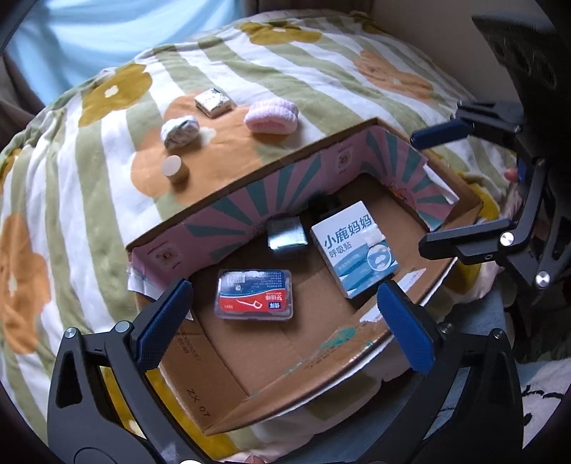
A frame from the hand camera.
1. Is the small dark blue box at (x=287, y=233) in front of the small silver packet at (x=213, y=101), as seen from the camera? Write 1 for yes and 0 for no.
1
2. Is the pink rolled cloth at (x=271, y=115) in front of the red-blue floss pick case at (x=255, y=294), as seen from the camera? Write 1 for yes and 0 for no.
0
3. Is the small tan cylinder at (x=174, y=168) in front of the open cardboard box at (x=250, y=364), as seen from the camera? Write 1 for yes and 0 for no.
0
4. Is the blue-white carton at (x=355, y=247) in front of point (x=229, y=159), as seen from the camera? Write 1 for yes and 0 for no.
1
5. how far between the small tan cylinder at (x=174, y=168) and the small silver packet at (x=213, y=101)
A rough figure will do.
17 centimetres
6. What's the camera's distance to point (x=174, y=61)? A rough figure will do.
43 centimetres
